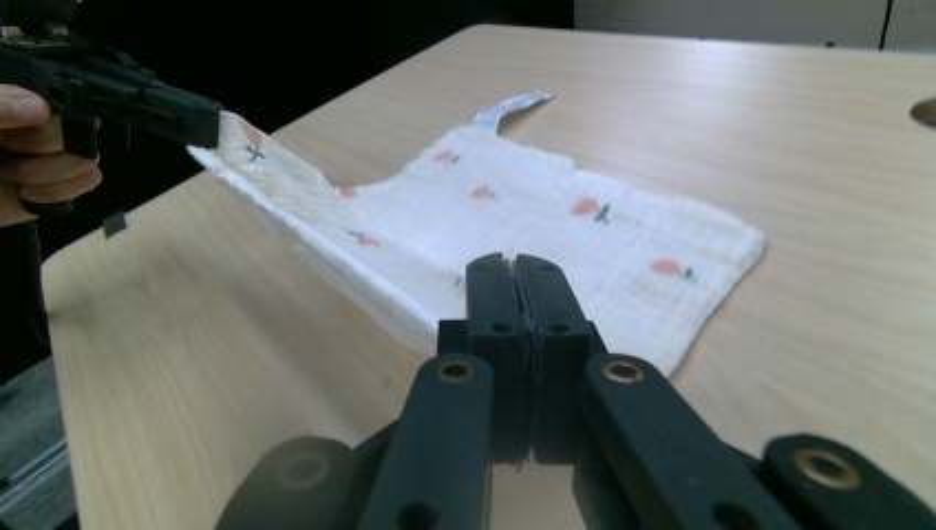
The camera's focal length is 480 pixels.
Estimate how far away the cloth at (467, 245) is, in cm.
25.7
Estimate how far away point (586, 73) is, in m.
0.479
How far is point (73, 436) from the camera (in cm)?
27.9
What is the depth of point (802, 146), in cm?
31.5
